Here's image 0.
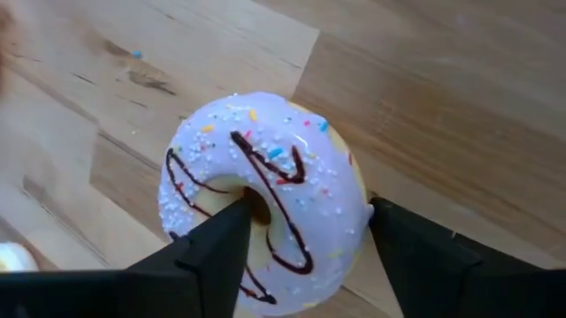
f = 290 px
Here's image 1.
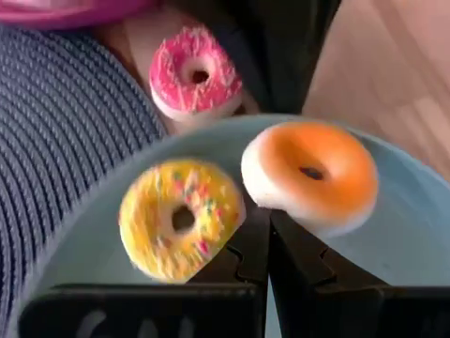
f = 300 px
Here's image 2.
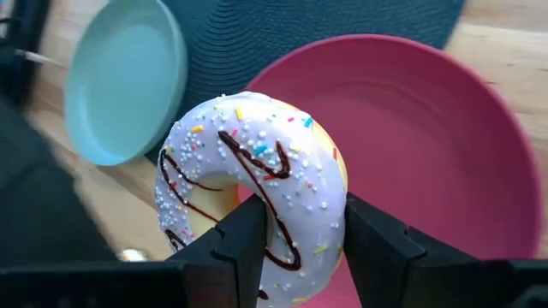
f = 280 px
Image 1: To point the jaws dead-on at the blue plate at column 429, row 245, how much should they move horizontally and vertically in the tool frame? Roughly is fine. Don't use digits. Right: seventy-one millimetres, down: twenty millimetres.
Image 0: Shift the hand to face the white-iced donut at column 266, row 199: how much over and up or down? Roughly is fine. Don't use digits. Left: seventeen millimetres, up: fourteen millimetres.
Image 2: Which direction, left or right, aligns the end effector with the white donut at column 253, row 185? Left.
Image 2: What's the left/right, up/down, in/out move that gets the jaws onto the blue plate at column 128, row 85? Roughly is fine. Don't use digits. Left: one hundred eighty-six millimetres, up: nineteen millimetres, forward: two hundred thirty-six millimetres.
